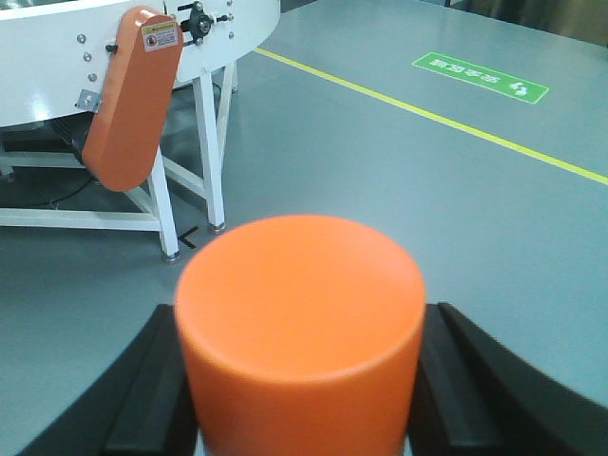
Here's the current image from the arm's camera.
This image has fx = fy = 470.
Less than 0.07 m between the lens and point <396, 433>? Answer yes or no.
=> No.
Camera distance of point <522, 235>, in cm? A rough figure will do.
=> It's 170 cm away.
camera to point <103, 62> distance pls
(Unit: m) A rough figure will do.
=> I'd say 1.06 m.
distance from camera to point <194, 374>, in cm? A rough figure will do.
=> That's 8 cm.
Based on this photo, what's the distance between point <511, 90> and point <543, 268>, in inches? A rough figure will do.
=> ~54 in
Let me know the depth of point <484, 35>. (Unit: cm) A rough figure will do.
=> Estimated at 321 cm.
